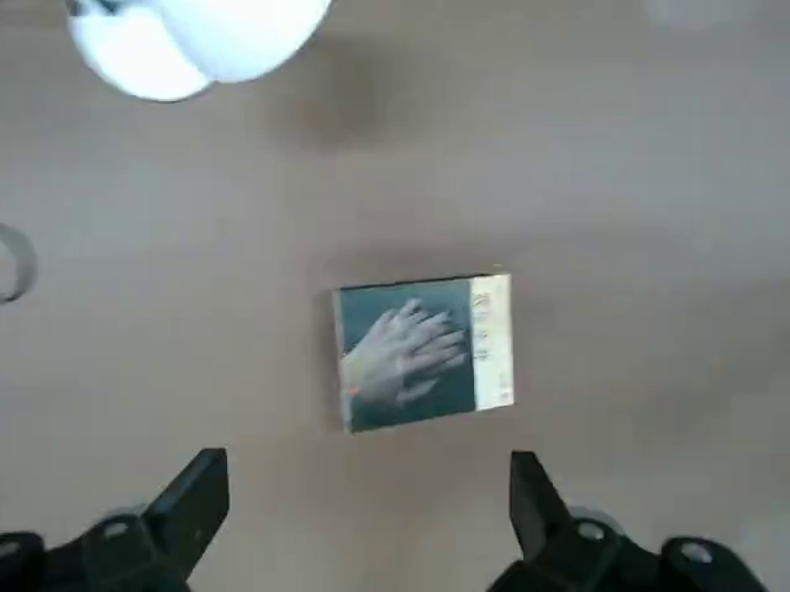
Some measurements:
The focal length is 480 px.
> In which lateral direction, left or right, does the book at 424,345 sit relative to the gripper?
right
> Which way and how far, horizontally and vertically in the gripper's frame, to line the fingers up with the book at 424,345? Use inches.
right 1.3 inches; down 2.0 inches
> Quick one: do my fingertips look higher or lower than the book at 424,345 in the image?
lower
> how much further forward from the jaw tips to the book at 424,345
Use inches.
15.6 inches
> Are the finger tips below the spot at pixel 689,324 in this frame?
yes
